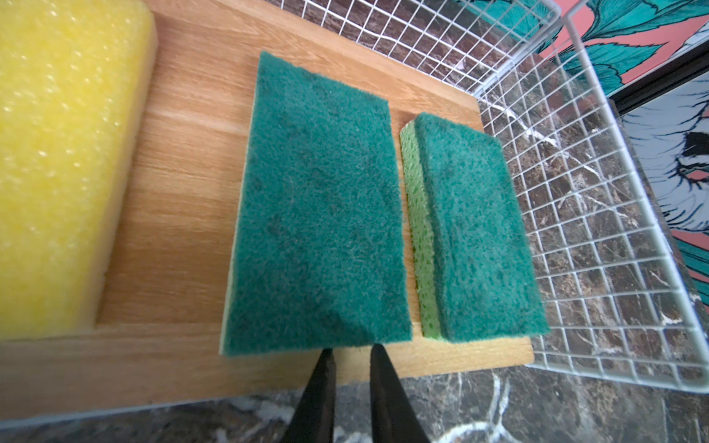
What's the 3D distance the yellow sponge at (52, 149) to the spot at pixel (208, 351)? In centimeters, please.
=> Approx. 7.5 centimeters
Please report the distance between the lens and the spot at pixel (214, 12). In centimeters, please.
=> Approx. 13.3 centimeters
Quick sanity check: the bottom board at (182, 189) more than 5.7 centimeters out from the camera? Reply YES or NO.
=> YES
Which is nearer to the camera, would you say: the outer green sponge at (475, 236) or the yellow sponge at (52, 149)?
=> The yellow sponge
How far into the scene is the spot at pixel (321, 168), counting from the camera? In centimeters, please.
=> Approx. 10.9 centimeters
